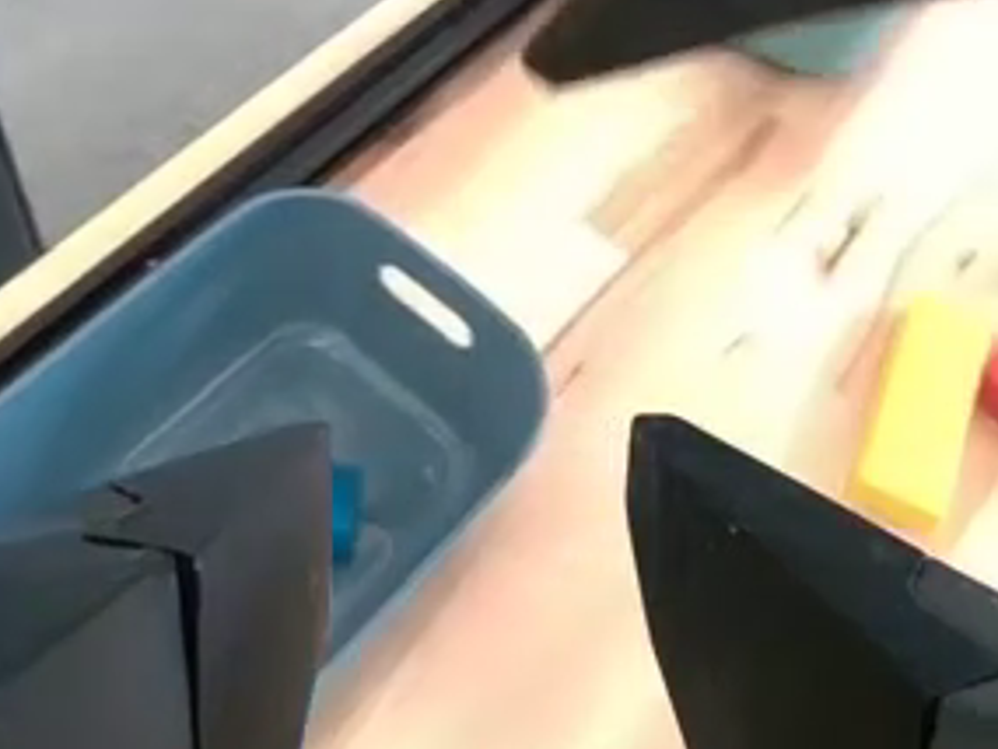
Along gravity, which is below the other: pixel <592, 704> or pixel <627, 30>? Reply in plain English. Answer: Pixel <592, 704> is lower.
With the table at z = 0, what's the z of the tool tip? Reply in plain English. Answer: The drop is 21.5 cm.
